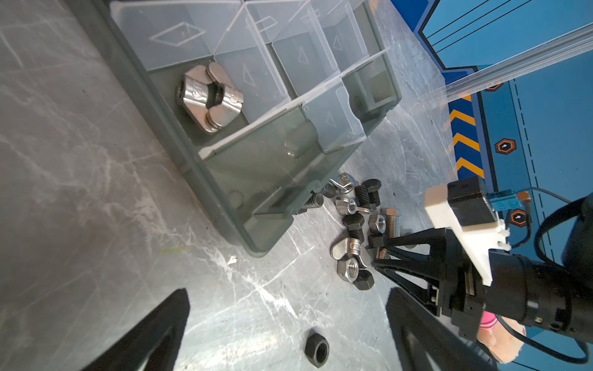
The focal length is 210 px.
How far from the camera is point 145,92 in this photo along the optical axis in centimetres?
10.1

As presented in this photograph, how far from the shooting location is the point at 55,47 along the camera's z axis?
11.6 cm

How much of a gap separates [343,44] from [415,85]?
1.164 feet

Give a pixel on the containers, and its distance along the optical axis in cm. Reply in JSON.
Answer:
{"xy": [250, 179], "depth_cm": 18.1}

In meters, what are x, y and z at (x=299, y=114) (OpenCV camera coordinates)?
(0.011, -0.069, 0.229)

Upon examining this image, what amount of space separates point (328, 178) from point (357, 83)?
0.683 feet

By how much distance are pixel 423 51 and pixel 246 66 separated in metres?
0.645

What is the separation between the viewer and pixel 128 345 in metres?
0.063

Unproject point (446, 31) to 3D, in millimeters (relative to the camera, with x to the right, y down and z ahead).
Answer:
(411, -365, 538)

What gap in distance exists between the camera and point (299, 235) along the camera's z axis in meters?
0.209

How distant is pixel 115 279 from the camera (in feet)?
0.391

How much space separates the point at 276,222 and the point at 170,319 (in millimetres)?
80

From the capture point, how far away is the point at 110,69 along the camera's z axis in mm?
130

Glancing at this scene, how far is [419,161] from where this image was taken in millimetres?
446

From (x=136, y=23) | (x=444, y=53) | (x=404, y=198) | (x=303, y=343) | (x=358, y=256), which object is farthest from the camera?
(x=444, y=53)

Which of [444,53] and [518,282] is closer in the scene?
[518,282]

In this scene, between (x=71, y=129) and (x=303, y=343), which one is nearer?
(x=71, y=129)

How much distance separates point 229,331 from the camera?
0.507 ft
